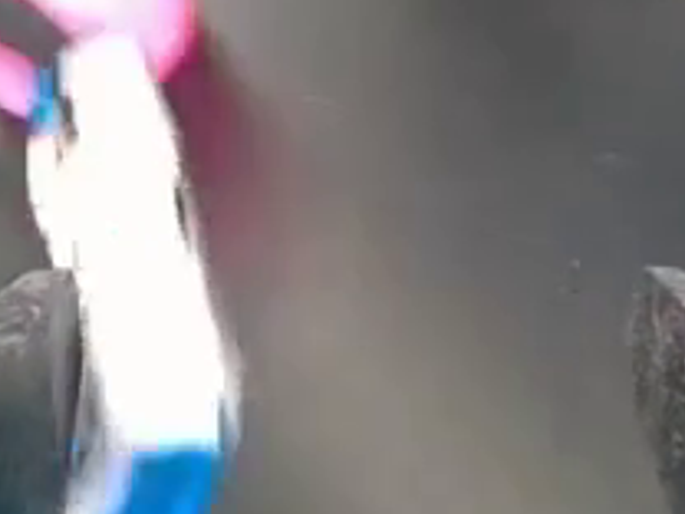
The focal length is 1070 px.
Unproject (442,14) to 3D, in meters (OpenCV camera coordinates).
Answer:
(0.045, -0.110, 0.482)

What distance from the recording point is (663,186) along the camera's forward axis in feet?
1.317

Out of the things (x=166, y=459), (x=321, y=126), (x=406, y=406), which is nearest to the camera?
(x=166, y=459)

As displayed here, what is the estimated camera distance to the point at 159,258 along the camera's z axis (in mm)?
118

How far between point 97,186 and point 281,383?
0.256 metres

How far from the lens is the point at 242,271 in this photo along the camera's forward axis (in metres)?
0.414

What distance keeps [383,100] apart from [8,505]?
0.384 metres

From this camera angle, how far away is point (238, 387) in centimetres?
38.3

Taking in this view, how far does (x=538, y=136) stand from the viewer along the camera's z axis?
0.427 meters

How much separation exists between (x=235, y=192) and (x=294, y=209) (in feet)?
0.093

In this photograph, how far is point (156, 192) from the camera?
0.127 meters

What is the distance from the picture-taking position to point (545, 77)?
0.445 metres

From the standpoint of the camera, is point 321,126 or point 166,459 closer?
point 166,459

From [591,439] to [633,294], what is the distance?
0.185ft

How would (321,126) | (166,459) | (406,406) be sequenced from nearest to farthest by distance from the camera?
(166,459) → (406,406) → (321,126)

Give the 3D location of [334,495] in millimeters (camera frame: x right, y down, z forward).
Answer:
(-3, 75, 352)

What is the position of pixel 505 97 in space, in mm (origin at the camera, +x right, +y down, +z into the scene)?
(66, -66, 443)

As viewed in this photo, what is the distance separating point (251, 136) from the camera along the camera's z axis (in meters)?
0.458

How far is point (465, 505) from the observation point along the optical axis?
1.124 feet

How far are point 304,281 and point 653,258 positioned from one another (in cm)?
12.5

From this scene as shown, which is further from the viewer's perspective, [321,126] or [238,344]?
[321,126]

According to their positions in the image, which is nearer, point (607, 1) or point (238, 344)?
point (238, 344)

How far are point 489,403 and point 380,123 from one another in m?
0.138
